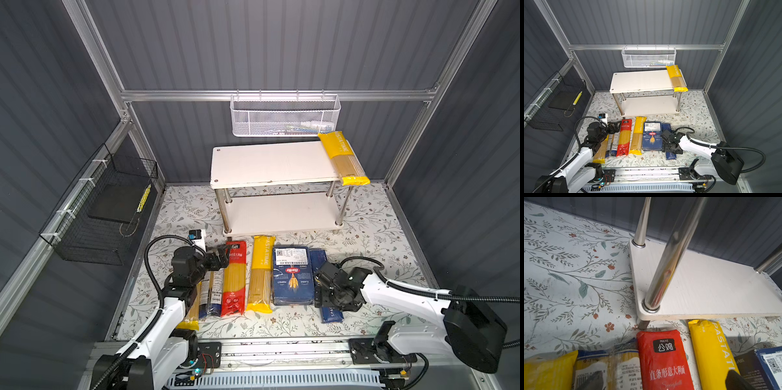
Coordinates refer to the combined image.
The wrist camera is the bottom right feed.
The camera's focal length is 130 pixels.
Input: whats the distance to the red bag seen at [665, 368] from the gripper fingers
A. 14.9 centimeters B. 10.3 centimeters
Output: B.
